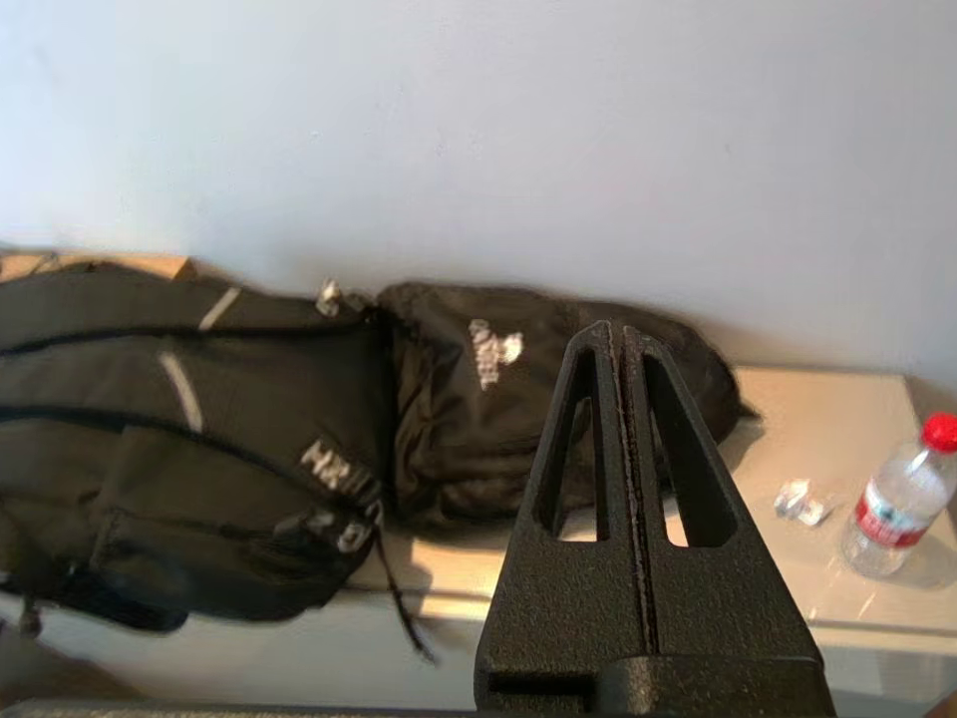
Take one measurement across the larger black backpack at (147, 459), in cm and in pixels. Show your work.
Real size ≈ 32.2 cm
Opposite edges: (124, 622), (173, 281)
Size in the image = sqrt((173 - 124)^2 + (622 - 281)^2) = 345 px
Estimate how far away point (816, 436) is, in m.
0.77
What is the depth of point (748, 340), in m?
0.83
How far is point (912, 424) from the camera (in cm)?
77.8
